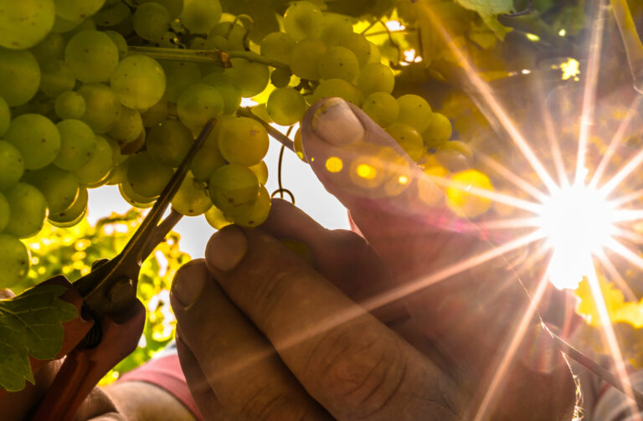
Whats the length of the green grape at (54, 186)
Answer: 0.6 inches
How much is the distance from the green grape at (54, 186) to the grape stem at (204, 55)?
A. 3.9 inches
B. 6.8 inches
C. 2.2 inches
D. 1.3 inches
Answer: C
